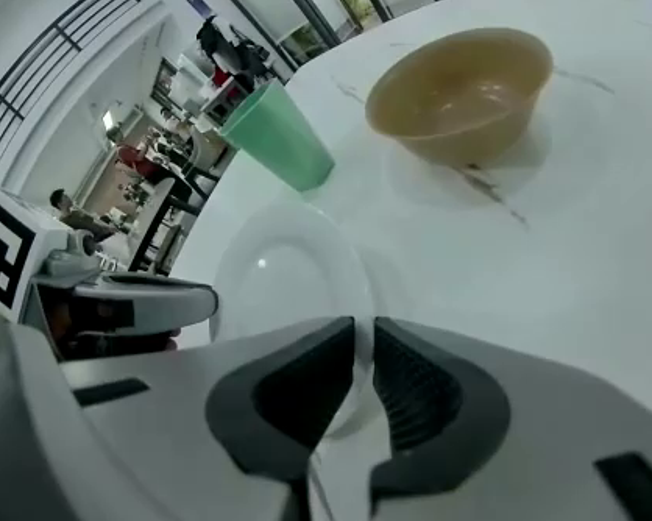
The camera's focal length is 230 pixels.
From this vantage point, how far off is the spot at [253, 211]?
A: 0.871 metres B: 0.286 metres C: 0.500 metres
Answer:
B: 0.286 metres
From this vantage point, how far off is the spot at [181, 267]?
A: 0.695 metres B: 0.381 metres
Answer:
B: 0.381 metres
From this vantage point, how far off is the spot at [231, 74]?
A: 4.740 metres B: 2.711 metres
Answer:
B: 2.711 metres
